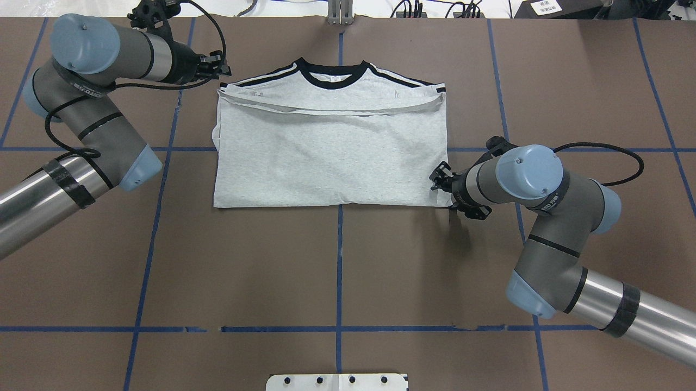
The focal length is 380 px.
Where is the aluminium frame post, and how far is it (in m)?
(340, 12), 0.992 m
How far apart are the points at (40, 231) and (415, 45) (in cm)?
89.8
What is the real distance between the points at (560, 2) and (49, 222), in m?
1.352
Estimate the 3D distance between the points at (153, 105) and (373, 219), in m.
0.610
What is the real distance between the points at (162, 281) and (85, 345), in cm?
17.6
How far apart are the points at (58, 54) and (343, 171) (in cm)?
53.6
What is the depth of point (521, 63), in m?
0.988
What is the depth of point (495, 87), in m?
0.972
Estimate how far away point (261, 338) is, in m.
0.752
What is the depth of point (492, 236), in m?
0.826
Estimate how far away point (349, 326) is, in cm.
76.1
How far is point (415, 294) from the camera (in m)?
0.786
